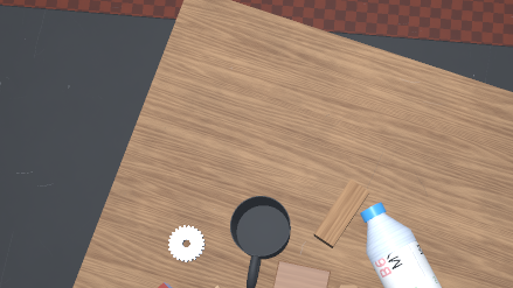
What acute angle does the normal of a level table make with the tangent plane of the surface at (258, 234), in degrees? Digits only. 90
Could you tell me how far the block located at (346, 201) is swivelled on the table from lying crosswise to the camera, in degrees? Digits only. 55
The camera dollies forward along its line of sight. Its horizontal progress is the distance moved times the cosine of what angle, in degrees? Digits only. 79
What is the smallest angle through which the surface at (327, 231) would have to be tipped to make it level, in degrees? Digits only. 0
